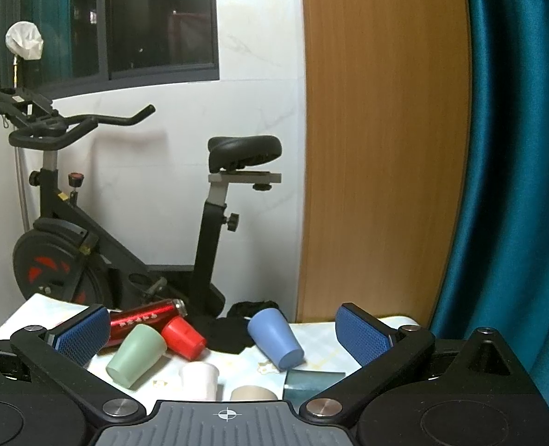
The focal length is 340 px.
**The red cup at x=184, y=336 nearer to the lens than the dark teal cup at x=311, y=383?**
no

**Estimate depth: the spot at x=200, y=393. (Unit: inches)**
17.8 in

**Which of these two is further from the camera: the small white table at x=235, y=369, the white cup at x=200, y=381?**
the small white table

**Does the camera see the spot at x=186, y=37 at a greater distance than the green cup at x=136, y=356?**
yes

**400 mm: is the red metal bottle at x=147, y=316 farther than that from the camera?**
yes

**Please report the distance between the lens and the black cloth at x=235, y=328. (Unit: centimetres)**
65.0 cm

